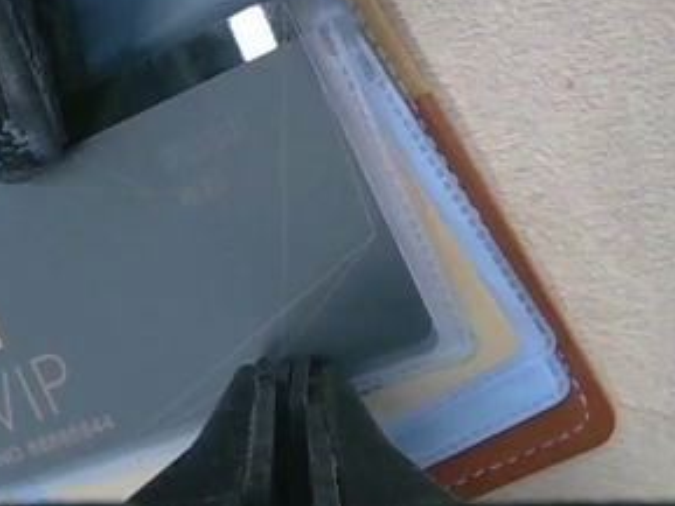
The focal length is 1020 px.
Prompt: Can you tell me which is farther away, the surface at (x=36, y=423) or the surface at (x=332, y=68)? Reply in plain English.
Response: When the surface at (x=36, y=423) and the surface at (x=332, y=68) are compared by camera distance, the farther is the surface at (x=36, y=423).

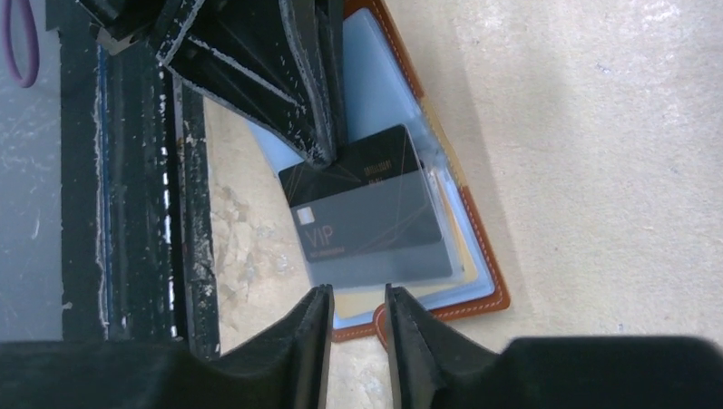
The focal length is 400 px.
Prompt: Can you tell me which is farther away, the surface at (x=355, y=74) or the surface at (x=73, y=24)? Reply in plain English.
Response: When the surface at (x=355, y=74) and the surface at (x=73, y=24) are compared by camera distance, the farther is the surface at (x=73, y=24).

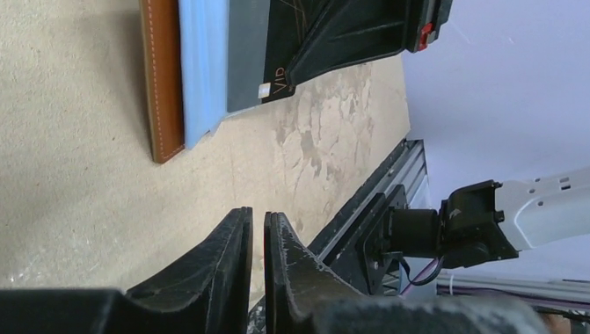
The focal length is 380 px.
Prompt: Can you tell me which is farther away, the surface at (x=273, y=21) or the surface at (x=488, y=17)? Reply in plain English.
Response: When the surface at (x=273, y=21) and the surface at (x=488, y=17) are compared by camera distance, the farther is the surface at (x=488, y=17).

